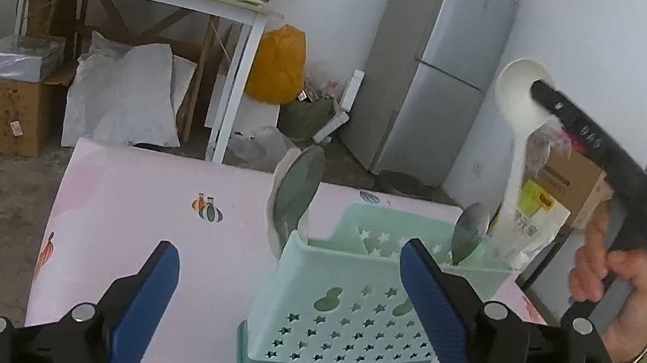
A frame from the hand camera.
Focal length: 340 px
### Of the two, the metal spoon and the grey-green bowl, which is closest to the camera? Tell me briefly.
Closer: the grey-green bowl

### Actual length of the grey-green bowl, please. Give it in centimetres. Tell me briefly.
Looks like 5.5 cm.

